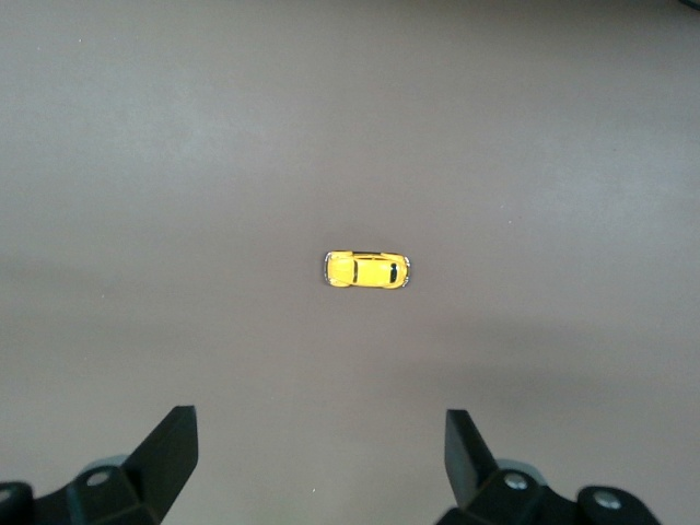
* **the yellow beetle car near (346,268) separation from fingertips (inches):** 15.3
